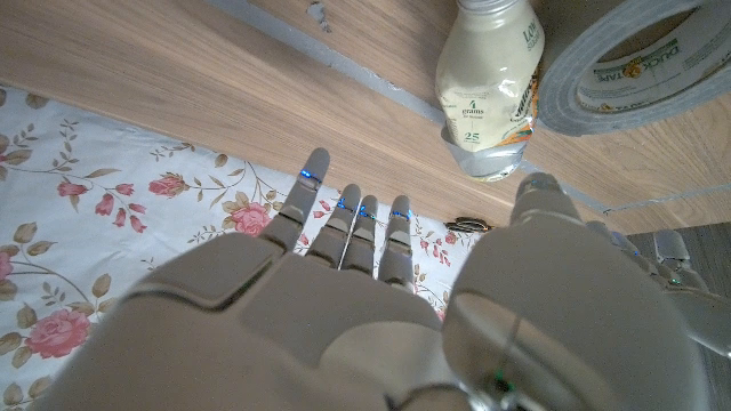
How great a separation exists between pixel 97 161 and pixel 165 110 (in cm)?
12.7

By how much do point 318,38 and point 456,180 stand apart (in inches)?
11.84

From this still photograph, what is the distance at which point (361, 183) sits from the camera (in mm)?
460

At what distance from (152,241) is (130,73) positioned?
19.7 centimetres

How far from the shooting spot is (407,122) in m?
0.30

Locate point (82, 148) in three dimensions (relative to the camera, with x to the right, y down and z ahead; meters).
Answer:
(-0.376, -0.079, 0.342)

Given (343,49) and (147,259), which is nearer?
(343,49)

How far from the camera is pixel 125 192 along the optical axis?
351 millimetres

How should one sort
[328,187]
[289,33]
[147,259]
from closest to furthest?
[289,33]
[147,259]
[328,187]

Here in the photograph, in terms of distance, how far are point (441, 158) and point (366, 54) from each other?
189 mm

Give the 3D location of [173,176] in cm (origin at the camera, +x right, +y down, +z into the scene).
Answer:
(-28.5, -5.0, 38.3)

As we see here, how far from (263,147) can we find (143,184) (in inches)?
6.85

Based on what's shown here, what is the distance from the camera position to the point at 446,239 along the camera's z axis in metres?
0.63

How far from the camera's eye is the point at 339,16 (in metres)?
0.20

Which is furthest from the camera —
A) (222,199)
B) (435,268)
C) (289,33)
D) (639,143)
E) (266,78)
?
(435,268)

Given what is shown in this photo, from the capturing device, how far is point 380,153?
14.52 inches

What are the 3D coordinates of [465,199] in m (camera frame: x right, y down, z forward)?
(0.199, -0.023, 0.484)

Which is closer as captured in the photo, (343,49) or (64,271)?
(343,49)

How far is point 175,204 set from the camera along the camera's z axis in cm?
37.5

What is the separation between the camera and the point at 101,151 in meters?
0.35

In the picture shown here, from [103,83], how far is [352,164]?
0.31 m

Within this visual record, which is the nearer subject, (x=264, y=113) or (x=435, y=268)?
(x=264, y=113)

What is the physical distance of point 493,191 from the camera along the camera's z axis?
17.57 inches
